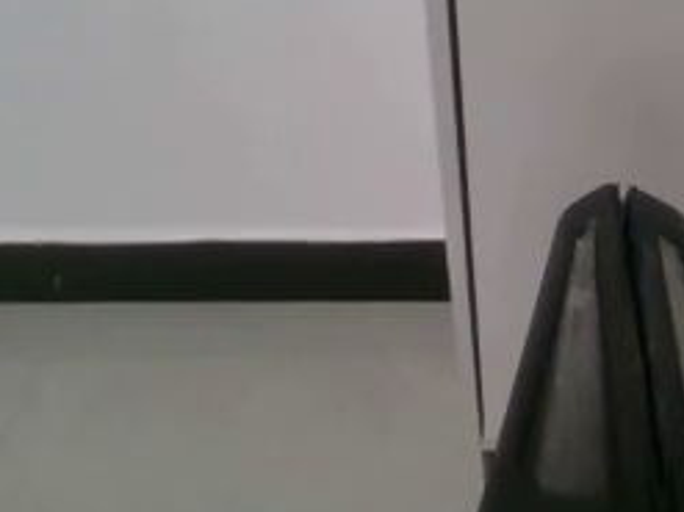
(1) From where this photo was taken, how far away is the spot at x=477, y=341? Answer in cm.
Solution: ~54.9 cm
(2) between the spot at x=114, y=344 and the spot at x=350, y=45 which is further from camera
Solution: the spot at x=114, y=344
(3) Report the point-to-point distance between the spot at x=184, y=106 and the spot at x=350, y=45. Answer in cm.
Solution: ~16.5 cm
(4) How far from the camera would you say the spot at x=419, y=405 is? Answer in cm.
Solution: ~86.5 cm
(5) How far is the spot at x=15, y=499 from where the picture was taken? Answer in cm.
Solution: ~87.3 cm
(6) From this vantage point, how far off is the spot at x=184, y=106? Answer in cm.
Solution: ~84.6 cm
(7) What depth would a depth sensor at the camera report for the spot at x=112, y=103? Answer in cm.
Solution: ~85.7 cm
